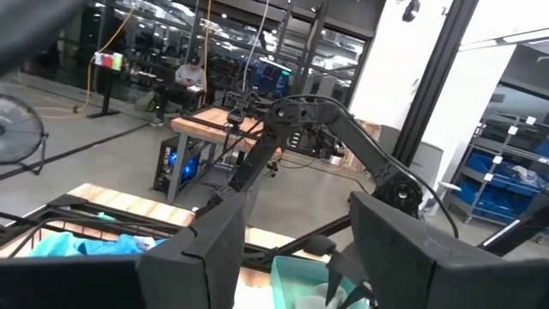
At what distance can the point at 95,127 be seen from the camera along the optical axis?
12.586 feet

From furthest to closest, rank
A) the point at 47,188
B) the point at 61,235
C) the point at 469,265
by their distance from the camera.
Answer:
the point at 47,188 > the point at 61,235 > the point at 469,265

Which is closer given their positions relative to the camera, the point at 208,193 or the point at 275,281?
the point at 275,281

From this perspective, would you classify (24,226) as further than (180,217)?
No

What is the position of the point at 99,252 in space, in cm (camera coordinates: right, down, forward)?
(-25.1, 13.6, 39.1)

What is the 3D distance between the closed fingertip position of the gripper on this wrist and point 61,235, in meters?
0.488

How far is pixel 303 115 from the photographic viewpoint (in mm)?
564

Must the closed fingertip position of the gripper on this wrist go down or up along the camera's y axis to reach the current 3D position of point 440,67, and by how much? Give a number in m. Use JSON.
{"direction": "up", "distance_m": 0.188}

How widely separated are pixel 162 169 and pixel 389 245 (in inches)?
109.90

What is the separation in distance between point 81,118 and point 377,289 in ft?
16.096

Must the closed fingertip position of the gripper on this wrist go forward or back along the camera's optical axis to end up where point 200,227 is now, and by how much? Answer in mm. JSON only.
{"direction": "back", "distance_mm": 35}

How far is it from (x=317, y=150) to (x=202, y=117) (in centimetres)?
98.8

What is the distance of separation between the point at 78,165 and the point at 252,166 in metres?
2.853

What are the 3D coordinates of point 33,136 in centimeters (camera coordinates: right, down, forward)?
(-209.4, -18.4, 237.0)

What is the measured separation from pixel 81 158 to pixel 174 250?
3.455 meters

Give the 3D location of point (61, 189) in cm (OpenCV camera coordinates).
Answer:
(-177.5, 26.3, 226.8)

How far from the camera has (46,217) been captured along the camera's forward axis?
0.624m

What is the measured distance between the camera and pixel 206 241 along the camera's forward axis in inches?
2.61

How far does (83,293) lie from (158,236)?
71.3 centimetres

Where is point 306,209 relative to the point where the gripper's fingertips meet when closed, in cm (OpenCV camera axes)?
(34.5, 58.5, 314.5)

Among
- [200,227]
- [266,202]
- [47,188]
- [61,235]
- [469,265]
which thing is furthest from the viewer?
[266,202]

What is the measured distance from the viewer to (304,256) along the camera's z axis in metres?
0.712

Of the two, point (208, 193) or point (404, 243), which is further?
point (208, 193)

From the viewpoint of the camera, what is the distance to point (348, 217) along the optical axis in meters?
0.635

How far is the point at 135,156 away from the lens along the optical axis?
3288 millimetres

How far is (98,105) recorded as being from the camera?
15.267ft

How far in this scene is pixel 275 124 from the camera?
58.7 centimetres
